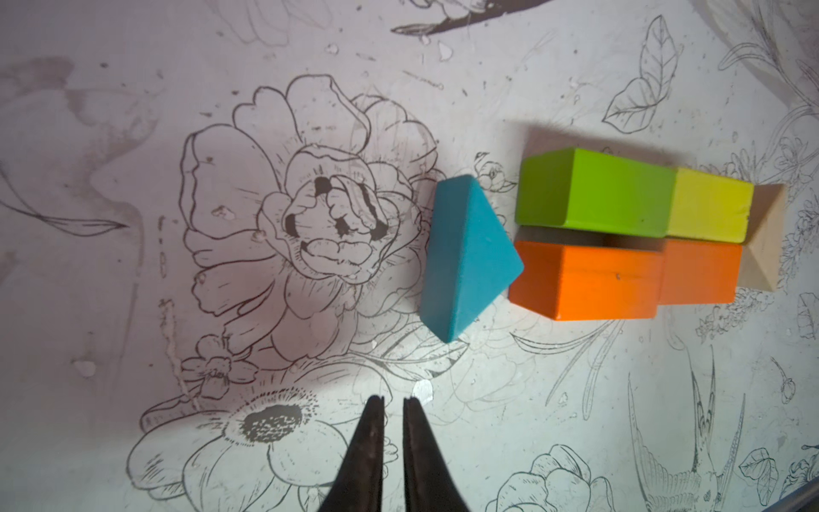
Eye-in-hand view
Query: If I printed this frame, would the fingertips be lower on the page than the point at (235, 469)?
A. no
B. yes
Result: A. no
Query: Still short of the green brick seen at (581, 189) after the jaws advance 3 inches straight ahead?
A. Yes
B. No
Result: B. No
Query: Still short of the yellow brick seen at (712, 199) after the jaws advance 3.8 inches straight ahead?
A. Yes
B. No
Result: B. No
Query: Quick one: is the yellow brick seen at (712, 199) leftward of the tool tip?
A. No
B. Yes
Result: A. No
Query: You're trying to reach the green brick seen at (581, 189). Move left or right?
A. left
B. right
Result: B. right
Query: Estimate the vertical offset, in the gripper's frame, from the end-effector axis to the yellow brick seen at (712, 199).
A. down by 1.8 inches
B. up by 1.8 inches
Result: B. up by 1.8 inches
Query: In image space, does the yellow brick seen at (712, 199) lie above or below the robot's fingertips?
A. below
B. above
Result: B. above
